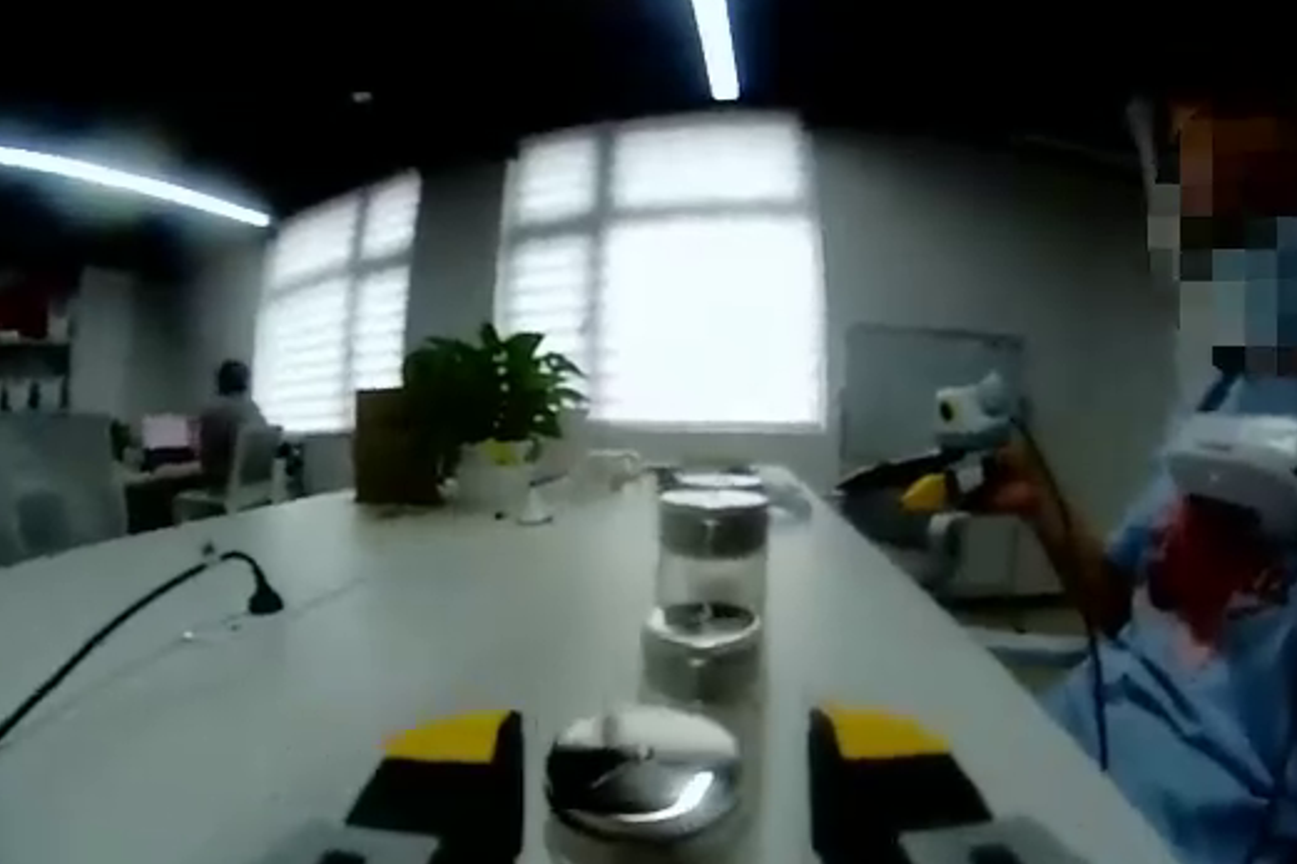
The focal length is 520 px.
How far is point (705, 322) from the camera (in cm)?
252.5
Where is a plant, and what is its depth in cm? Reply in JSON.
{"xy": [496, 389], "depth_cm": 97.0}
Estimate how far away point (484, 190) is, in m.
2.657
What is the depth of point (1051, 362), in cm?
209.2
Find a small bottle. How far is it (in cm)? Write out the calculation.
Position in the image: (713, 529)
Endpoints: (660, 546), (765, 551)
Size in pixels = sqrt((765 - 660)^2 + (551 - 546)^2) = 105 px
Actual size: about 5.1 cm
Depth = focal length * actual size / size in pixels = 520 * 5.1 / 105 = 25.3 cm
